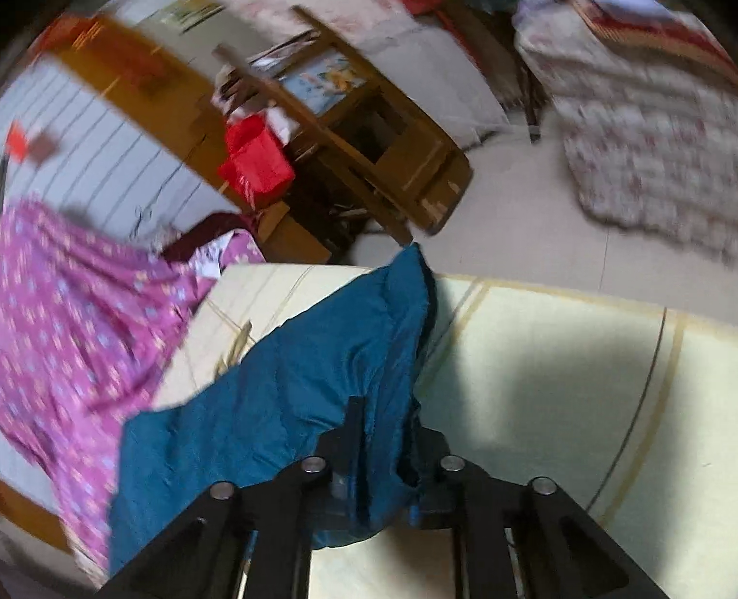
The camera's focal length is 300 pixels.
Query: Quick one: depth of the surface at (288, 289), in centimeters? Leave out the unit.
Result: 35.0
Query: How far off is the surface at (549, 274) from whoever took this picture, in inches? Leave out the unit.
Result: 24.0
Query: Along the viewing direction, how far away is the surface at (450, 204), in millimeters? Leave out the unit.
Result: 992
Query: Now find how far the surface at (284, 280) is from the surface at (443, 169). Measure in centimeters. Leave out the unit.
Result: 83.4
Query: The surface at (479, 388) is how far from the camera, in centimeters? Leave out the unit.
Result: 12.4
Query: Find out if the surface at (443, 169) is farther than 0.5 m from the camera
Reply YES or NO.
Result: YES.
